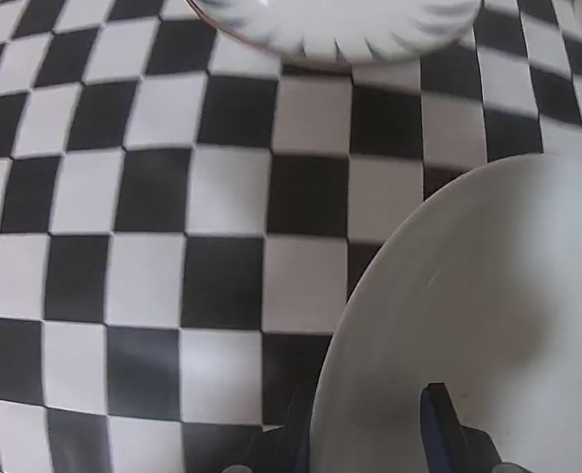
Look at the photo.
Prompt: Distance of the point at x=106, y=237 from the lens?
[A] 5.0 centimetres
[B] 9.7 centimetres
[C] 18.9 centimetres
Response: [C]

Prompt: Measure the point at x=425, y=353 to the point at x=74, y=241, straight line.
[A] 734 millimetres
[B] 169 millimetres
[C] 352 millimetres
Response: [B]

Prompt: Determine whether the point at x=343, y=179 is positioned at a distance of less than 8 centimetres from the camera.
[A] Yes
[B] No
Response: [B]

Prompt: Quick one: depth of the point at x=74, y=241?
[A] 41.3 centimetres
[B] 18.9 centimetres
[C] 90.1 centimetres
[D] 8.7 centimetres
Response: [B]

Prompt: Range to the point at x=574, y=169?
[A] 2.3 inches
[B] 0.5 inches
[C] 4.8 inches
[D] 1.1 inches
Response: [C]

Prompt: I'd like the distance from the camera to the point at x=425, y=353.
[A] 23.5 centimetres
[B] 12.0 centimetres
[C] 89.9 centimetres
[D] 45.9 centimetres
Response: [B]

